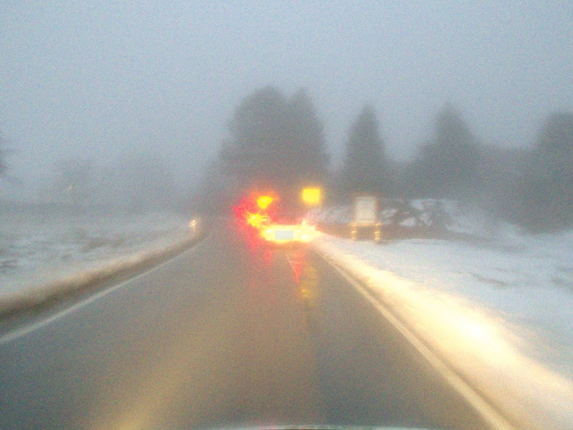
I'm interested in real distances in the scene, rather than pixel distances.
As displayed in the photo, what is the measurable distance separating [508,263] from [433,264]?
3583 mm

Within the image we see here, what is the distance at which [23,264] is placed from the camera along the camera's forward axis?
1670 centimetres

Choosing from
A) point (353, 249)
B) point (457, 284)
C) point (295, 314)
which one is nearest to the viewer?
point (295, 314)

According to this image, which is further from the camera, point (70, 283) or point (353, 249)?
point (353, 249)

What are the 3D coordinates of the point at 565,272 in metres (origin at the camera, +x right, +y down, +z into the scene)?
(8.35, 1.65, 17.13)

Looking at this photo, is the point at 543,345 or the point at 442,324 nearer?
the point at 543,345

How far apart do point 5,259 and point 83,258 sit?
218cm

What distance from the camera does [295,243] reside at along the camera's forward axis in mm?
23999

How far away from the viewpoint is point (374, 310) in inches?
366

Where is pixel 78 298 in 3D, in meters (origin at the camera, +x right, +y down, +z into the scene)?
(-3.68, 1.41, 10.37)

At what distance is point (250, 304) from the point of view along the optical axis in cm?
978

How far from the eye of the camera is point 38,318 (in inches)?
343

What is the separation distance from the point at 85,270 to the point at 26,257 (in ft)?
19.5

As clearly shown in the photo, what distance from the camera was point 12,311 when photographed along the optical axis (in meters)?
9.14

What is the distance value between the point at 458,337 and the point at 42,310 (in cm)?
633

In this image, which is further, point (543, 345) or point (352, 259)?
point (352, 259)

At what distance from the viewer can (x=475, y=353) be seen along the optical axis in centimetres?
635

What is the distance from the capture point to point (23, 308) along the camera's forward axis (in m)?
9.41

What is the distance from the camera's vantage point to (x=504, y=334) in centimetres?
637

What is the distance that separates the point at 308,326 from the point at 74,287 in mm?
6027

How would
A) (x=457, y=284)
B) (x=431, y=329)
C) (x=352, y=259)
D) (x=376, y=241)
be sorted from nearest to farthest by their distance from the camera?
(x=431, y=329)
(x=457, y=284)
(x=352, y=259)
(x=376, y=241)

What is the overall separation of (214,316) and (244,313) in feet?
1.81

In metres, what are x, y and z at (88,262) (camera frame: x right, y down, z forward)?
(-5.59, 1.29, 16.48)
